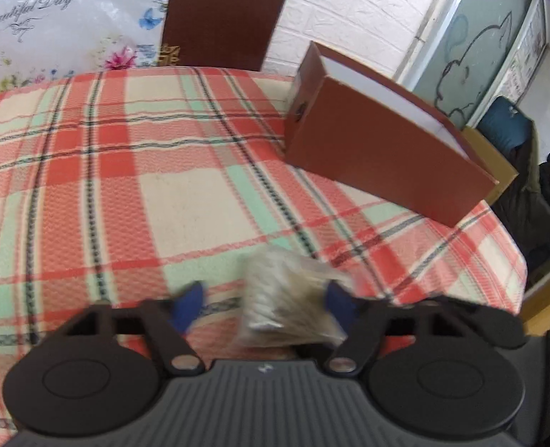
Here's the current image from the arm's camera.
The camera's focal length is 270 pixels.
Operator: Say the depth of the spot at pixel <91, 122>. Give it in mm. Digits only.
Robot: 208
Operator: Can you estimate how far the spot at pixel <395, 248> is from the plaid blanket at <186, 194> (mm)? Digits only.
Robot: 199
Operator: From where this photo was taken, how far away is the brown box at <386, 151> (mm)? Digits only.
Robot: 245
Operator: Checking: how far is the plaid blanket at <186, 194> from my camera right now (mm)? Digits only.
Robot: 197
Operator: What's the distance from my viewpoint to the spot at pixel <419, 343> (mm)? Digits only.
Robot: 65
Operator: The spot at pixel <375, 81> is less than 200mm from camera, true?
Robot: No
